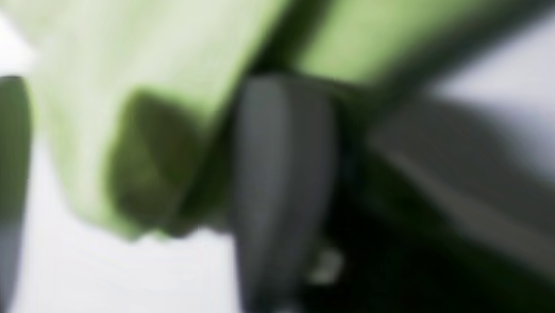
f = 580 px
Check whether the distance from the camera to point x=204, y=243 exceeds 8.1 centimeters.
Yes
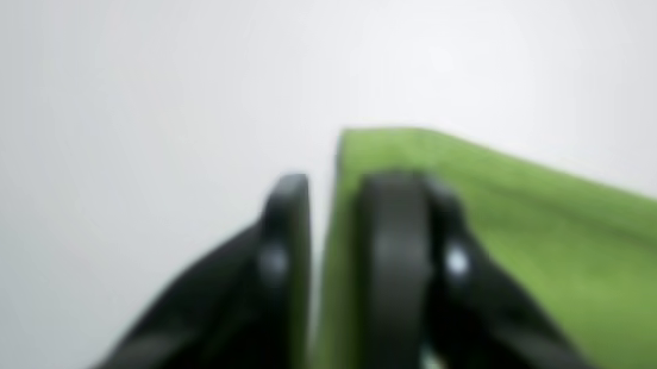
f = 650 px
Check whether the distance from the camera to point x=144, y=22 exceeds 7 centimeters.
Yes
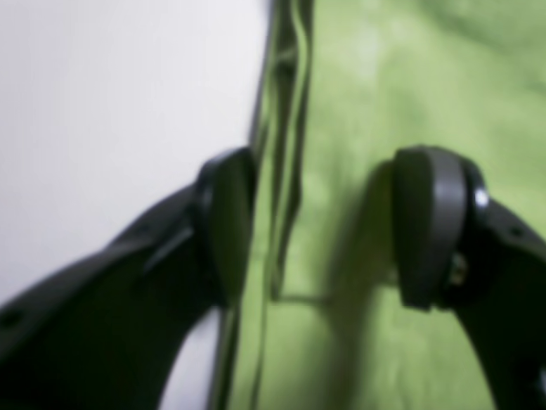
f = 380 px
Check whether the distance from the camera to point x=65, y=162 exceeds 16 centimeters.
No
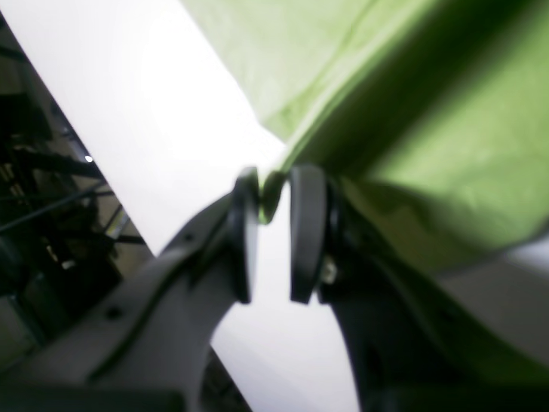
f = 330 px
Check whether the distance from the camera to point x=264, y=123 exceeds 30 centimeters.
No
